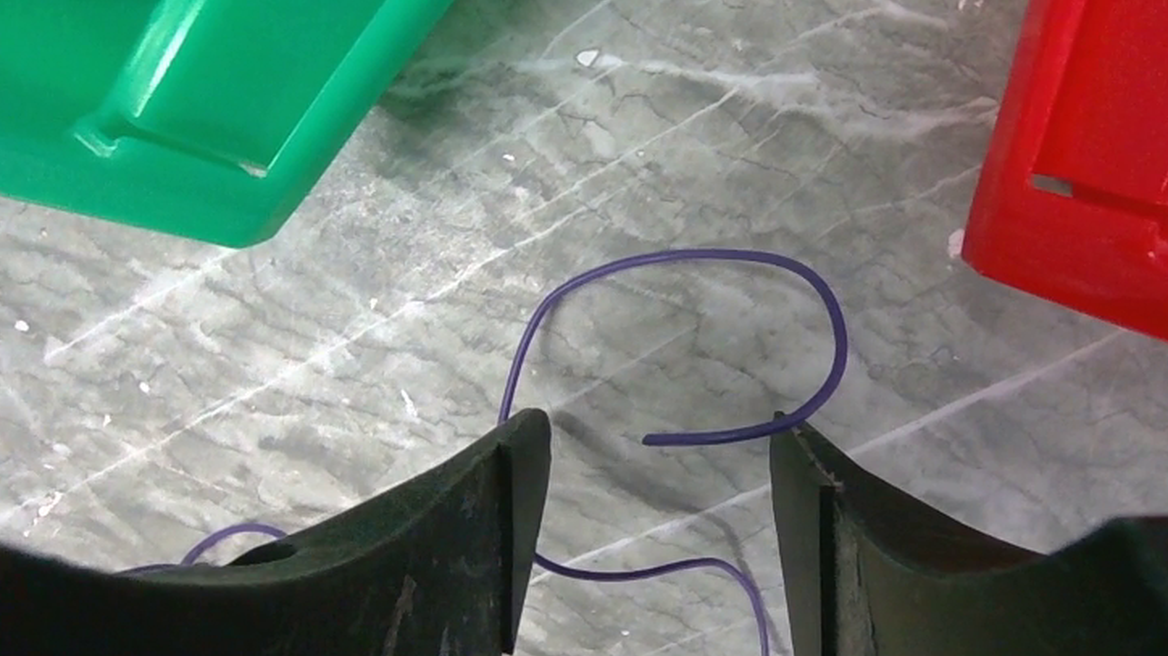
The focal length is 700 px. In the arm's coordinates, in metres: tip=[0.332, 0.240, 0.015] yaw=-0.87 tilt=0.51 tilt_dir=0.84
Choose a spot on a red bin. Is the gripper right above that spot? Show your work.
Red bin: pixel (1163, 205)
Going straight down, the gripper lands at: (662, 411)
Gap right in the picture: about 0.071 m
Gap up in the picture: about 0.056 m
Picture right, in the arm's axes = (cos(yaw), sin(yaw)) = (cos(-0.87), sin(-0.87)) = (0.645, -0.764)
Picture up, in the arm's axes = (-sin(yaw), cos(yaw)) = (0.764, 0.645)
Move = gap right * picture right + gap up * picture up = 0.071 * (0.645, -0.764) + 0.056 * (0.764, 0.645) = (0.089, -0.018) m
New position = tip + move = (0.332, 0.240) + (0.089, -0.018) = (0.421, 0.222) m
Distance to move = sqrt(0.089^2 + (-0.018)^2) = 0.091 m
Lined up (within 0.02 m)? 0.091 >= 0.02, so no
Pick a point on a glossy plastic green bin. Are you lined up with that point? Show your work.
Glossy plastic green bin: pixel (191, 71)
Going straight down, the gripper lands at: (662, 411)
Gap right in the picture: about -0.056 m
Gap up in the picture: about 0.071 m
Picture right, in the arm's axes = (cos(yaw), sin(yaw)) = (cos(-0.87), sin(-0.87)) = (0.645, -0.764)
Picture up, in the arm's axes = (-sin(yaw), cos(yaw)) = (0.764, 0.645)
Move = gap right * picture right + gap up * picture up = -0.056 * (0.645, -0.764) + 0.071 * (0.764, 0.645) = (0.018, 0.089) m
New position = tip + move = (0.332, 0.240) + (0.018, 0.089) = (0.350, 0.329) m
Distance to move = sqrt(0.018^2 + 0.089^2) = 0.091 m
Lined up (within 0.02 m)? 0.091 >= 0.02, so no
